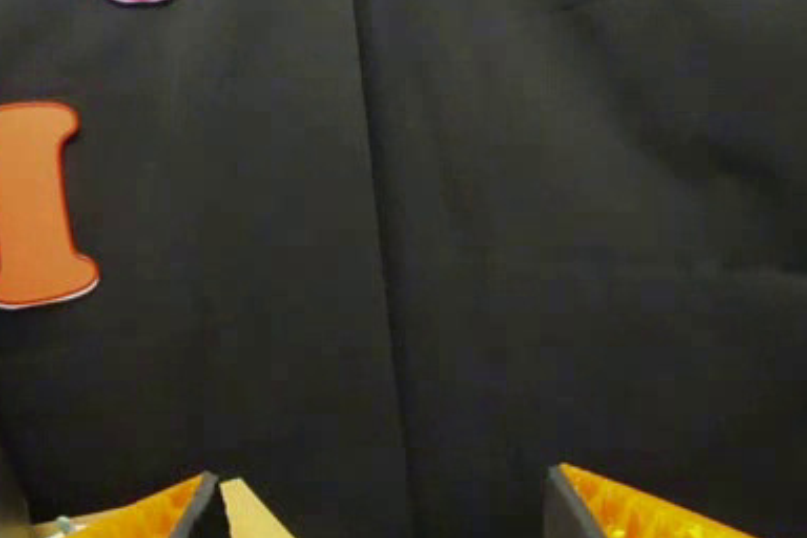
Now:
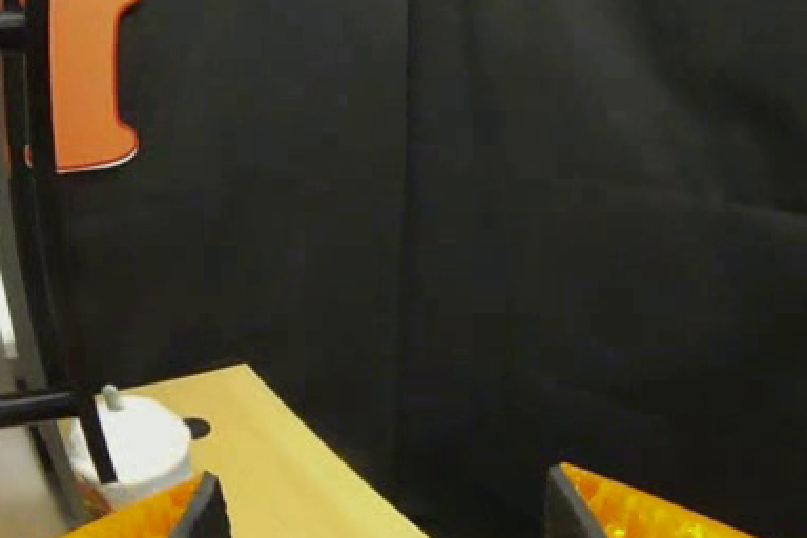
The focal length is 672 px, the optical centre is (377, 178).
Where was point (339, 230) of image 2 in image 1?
[329, 336]
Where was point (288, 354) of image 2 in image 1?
[279, 471]
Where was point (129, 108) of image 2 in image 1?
[84, 239]
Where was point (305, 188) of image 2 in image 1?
[285, 297]
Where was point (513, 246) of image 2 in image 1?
[508, 338]
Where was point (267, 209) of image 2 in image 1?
[247, 323]
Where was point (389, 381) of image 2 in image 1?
[409, 481]
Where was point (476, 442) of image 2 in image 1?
out of view
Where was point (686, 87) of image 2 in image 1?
[658, 151]
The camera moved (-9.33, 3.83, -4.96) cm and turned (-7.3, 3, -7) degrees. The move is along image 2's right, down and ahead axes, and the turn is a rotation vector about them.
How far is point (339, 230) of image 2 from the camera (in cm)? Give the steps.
Same point in image 1: (329, 336)
Lens distortion: too large to triangulate
Estimated depth ≈ 109.3 cm
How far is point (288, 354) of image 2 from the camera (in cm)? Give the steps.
Same point in image 1: (279, 471)
Lens distortion: too large to triangulate
Estimated depth ≈ 107.5 cm
